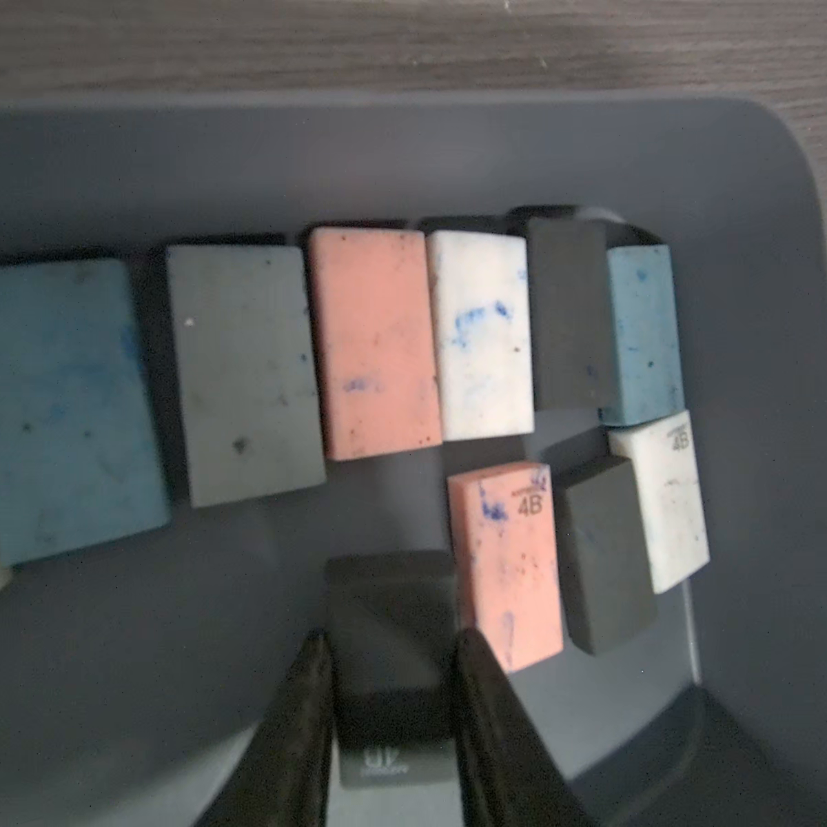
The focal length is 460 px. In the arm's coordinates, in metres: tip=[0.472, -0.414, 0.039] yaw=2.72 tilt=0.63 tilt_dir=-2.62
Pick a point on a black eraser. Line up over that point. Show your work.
Black eraser: at (389, 608)
Going straight down, the gripper lands at: (386, 659)
Gap right in the image: about -0.004 m
Gap up in the image: about 0.015 m
Image right, in the arm's axes = (cos(yaw), sin(yaw)) = (cos(2.72), sin(2.72)) = (-0.912, 0.409)
Image up, in the arm's axes = (-sin(yaw), cos(yaw)) = (-0.409, -0.912)
Move = gap right * image right + gap up * image up = -0.004 * (-0.912, 0.409) + 0.015 * (-0.409, -0.912) = (-0.002, -0.015) m
Goal = tip + move = (0.472, -0.414) + (-0.002, -0.015) = (0.470, -0.429) m
Length of the move = sqrt((-0.002)^2 + (-0.015)^2) = 0.015 m
Lined up to begin with (within 0.02 m)? 0.015 < 0.02, so yes
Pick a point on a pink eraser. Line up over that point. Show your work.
Pink eraser: at (504, 566)
Going straight down, the gripper lands at: (386, 659)
Gap right in the image: about 0.030 m
Gap up in the image: about 0.014 m
Image right, in the arm's axes = (cos(yaw), sin(yaw)) = (cos(2.72), sin(2.72)) = (-0.912, 0.409)
Image up, in the arm's axes = (-sin(yaw), cos(yaw)) = (-0.409, -0.912)
Move = gap right * image right + gap up * image up = 0.030 * (-0.912, 0.409) + 0.014 * (-0.409, -0.912) = (-0.033, 0.000) m
Goal = tip + move = (0.472, -0.414) + (-0.033, 0.000) = (0.439, -0.414) m
Length of the move = sqrt((-0.033)^2 + 0.000^2) = 0.033 m
Lined up to begin with (within 0.02 m)? 0.033 >= 0.02, so no
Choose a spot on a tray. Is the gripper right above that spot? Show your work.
Tray: at (786, 359)
Going straight down, the gripper lands at: (386, 659)
Gap right in the image: about 0.101 m
Gap up in the image: about 0.059 m
Image right, in the arm's axes = (cos(yaw), sin(yaw)) = (cos(2.72), sin(2.72)) = (-0.912, 0.409)
Image up, in the arm's axes = (-sin(yaw), cos(yaw)) = (-0.409, -0.912)
Move = gap right * image right + gap up * image up = 0.101 * (-0.912, 0.409) + 0.059 * (-0.409, -0.912) = (-0.116, -0.012) m
Goal = tip + move = (0.472, -0.414) + (-0.116, -0.012) = (0.356, -0.426) m
Length of the move = sqrt((-0.116)^2 + (-0.012)^2) = 0.117 m
Lined up (within 0.02 m)? 0.117 >= 0.02, so no
